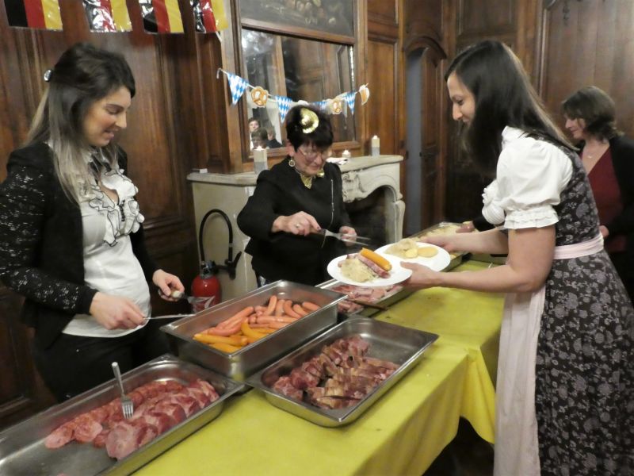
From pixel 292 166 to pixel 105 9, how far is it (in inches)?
51.5

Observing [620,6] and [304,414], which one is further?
[620,6]

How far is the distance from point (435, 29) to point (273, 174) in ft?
13.4

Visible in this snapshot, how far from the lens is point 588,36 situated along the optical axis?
4.64 m

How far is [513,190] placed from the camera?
1.20 metres

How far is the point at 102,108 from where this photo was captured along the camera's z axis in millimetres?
1319

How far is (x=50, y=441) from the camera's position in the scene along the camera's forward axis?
1033mm

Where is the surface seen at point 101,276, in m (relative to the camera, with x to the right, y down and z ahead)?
(-0.64, 0.11, 1.40)

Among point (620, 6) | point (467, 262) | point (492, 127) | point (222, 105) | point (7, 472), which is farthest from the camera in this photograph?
point (620, 6)

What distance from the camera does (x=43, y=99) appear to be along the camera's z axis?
1312mm

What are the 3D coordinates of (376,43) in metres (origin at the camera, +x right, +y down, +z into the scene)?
(0.55, -1.82, 4.38)

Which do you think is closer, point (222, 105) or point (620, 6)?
point (222, 105)

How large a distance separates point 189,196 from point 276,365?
7.21 feet

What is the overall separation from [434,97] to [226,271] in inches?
142

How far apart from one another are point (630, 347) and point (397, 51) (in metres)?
3.97

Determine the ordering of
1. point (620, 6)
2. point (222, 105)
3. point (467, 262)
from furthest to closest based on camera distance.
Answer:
point (620, 6), point (222, 105), point (467, 262)

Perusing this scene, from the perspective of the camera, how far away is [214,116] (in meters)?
3.06

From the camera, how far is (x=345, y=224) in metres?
2.25

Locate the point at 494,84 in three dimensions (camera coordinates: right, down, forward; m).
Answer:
(0.47, -0.40, 1.24)

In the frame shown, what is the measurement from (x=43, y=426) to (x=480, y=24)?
18.2ft

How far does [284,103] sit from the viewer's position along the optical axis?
3365 millimetres

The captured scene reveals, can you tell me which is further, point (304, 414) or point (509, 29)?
point (509, 29)

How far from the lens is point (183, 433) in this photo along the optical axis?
1050 millimetres
